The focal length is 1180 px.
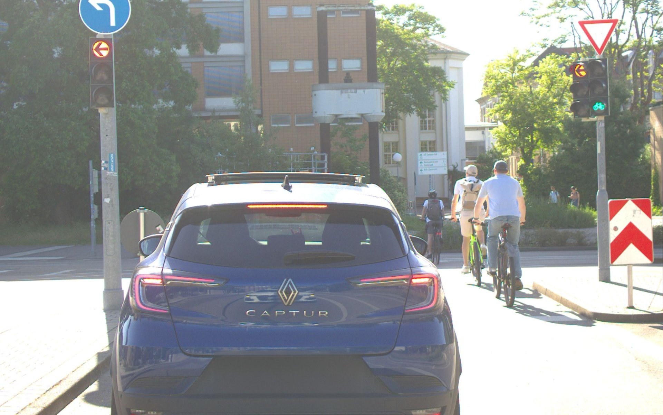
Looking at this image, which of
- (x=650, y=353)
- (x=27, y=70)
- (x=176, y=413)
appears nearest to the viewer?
(x=176, y=413)

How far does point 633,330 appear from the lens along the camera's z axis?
1321cm

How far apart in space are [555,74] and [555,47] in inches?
365

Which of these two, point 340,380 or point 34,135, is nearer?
point 340,380

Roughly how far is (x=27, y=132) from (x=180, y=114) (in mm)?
14088

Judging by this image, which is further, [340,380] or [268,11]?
[268,11]

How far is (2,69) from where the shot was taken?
51.5m

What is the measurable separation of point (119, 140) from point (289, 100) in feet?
92.2

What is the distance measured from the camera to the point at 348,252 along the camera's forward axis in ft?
19.0

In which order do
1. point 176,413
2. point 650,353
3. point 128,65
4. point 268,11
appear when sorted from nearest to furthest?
point 176,413
point 650,353
point 128,65
point 268,11

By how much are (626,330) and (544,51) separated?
190ft

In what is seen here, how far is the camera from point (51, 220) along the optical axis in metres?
56.6

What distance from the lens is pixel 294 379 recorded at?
218 inches

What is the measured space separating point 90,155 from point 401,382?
52.5 meters

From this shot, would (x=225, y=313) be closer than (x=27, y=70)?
Yes

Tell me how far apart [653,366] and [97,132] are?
43.9m

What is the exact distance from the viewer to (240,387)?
5.53 metres

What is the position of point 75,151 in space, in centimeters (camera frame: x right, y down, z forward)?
(-1091, -221, 5076)

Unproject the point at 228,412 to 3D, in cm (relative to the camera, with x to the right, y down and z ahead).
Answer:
(-47, 97, 555)

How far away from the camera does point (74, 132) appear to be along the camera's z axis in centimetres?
5101

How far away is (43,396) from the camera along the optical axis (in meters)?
8.12

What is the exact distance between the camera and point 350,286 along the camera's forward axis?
5.64 meters

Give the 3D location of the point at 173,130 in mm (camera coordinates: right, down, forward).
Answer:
(-8342, -3868, 63175)
